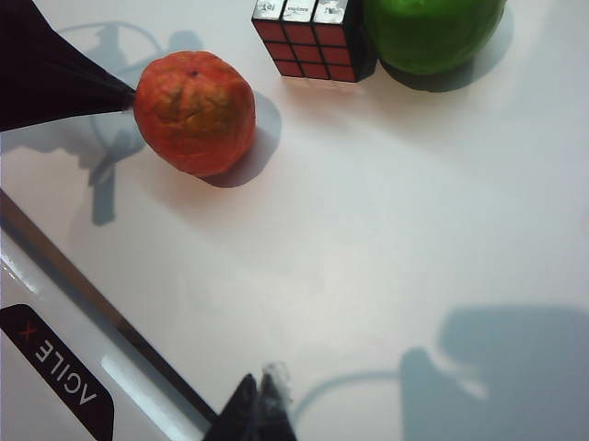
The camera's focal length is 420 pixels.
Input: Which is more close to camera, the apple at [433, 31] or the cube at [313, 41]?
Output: the apple
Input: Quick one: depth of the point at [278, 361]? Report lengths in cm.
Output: ~25.4 centimeters
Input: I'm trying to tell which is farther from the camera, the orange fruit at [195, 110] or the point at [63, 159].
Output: the point at [63, 159]
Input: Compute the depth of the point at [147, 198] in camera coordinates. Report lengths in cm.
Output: ~30.7 centimeters
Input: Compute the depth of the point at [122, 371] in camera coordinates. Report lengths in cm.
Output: ~27.4 centimeters
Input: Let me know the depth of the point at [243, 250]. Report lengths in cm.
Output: ~27.7 centimeters
